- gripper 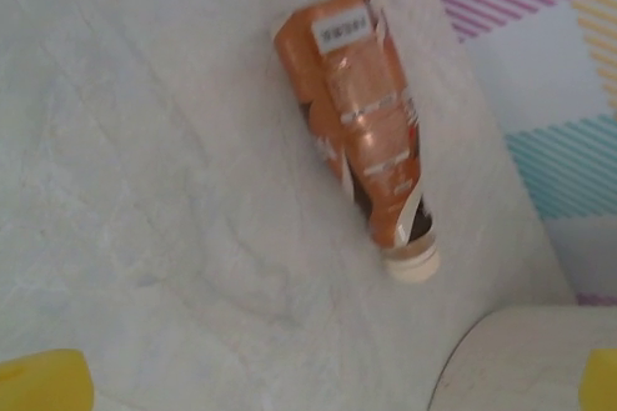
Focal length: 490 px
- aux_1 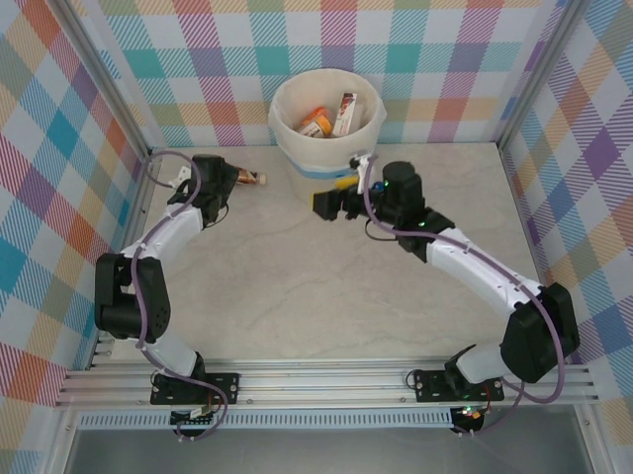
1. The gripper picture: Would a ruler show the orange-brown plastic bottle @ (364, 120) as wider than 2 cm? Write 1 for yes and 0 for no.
1
